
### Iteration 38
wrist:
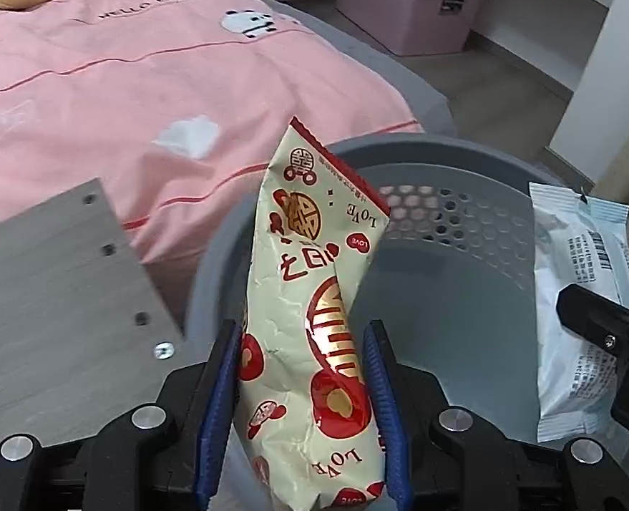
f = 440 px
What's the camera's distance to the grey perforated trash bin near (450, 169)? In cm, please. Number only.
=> 28.3
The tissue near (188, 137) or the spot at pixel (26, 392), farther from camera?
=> tissue near (188, 137)

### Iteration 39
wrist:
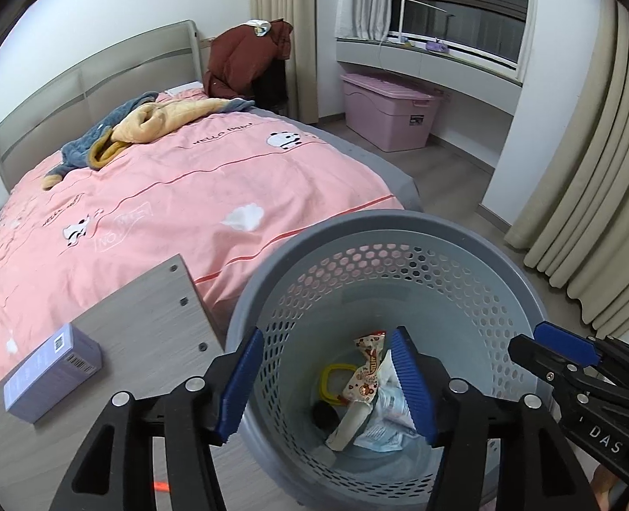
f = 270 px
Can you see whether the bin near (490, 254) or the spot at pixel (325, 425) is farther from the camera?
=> spot at pixel (325, 425)
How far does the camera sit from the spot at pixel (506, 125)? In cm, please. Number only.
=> 127.6
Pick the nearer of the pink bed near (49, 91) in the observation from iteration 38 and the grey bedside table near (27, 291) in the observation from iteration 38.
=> grey bedside table
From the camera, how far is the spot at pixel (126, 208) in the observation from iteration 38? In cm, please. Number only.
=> 36.3
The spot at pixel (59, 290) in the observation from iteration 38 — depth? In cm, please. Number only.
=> 21.0
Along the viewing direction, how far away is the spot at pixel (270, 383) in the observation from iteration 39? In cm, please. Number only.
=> 20.6
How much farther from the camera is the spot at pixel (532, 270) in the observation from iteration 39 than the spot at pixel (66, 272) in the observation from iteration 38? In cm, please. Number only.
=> 74.7
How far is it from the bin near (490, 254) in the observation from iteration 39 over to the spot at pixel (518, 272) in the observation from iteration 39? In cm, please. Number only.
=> 3.3
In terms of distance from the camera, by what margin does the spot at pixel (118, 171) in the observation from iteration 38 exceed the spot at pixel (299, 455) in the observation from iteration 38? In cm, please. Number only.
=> 28.1
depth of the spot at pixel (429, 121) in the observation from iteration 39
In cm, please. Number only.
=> 158.6
